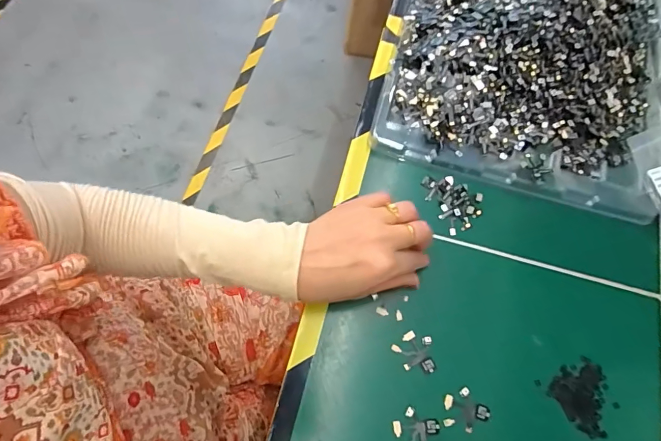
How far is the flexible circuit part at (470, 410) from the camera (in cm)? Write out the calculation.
Opposite edges: (444, 410), (490, 410)
True span ≈ 3.6 cm
Apparent span = 490 − 444 = 46 px
Focal length ≈ 400 px
Depth = focal length × true span ÷ apparent span = 400 × 3.6 ÷ 46 = 31.3 cm
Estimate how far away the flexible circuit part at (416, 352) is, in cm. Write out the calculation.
Opposite edges: (390, 345), (432, 345)
True span ≈ 3.4 cm
Apparent span = 432 − 390 = 42 px
Depth = focal length × true span ÷ apparent span = 400 × 3.4 ÷ 42 = 32.4 cm
